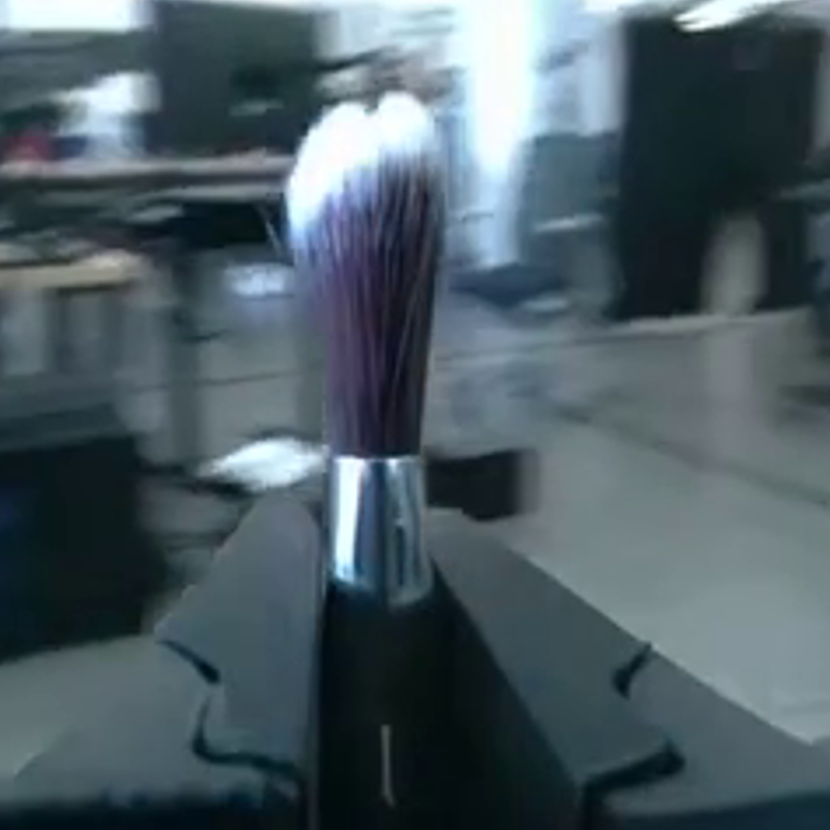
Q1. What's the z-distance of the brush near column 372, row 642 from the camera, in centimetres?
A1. I'd say 8.5cm.

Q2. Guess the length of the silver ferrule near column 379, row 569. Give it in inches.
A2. It's 0.4in long.

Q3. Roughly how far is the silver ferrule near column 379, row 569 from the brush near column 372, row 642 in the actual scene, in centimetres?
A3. My estimate is 0.7cm.

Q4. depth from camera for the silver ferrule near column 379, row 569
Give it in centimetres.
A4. Around 9.0cm.

